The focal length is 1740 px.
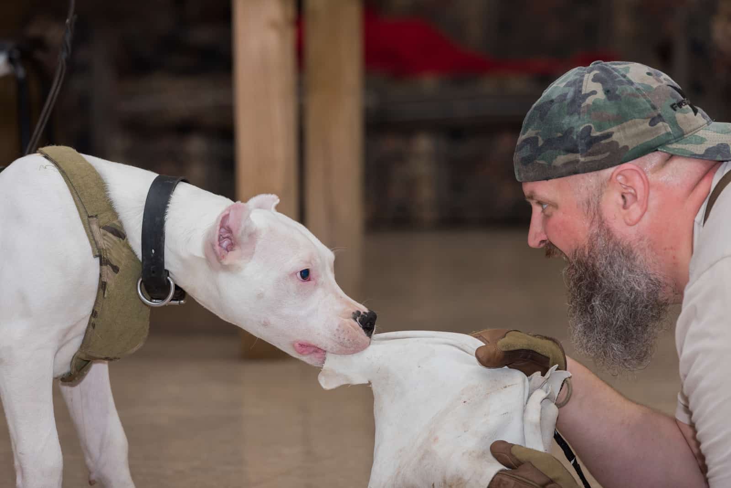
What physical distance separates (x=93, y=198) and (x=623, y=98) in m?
0.98

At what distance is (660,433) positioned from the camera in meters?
3.12

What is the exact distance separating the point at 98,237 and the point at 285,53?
3.02m

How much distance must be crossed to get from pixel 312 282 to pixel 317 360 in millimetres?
147

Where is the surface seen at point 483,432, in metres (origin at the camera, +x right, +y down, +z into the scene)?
(0.18, 0.29, 2.69)

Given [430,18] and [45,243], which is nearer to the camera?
[45,243]

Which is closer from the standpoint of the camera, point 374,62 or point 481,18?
point 374,62

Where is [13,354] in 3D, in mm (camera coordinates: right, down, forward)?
(-585, 183, 2891)

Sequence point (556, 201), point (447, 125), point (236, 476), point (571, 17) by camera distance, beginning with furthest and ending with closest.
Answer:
point (571, 17) > point (447, 125) > point (236, 476) > point (556, 201)

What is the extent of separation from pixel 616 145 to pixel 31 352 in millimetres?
1025

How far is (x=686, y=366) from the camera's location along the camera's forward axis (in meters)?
2.37

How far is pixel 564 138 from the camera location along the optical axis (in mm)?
2760

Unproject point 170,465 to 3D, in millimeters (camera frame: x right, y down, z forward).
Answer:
(-436, 495, 3885)

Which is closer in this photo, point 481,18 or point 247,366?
point 247,366

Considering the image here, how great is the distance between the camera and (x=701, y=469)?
2998 millimetres

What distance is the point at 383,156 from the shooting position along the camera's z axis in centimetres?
1612

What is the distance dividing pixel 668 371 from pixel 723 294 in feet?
11.6

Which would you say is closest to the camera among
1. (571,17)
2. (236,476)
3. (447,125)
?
(236,476)

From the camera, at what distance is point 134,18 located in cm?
1578

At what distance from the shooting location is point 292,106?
6.06 meters

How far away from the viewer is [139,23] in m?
16.6

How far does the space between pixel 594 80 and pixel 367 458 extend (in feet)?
4.72

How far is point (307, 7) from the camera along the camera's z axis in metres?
6.69
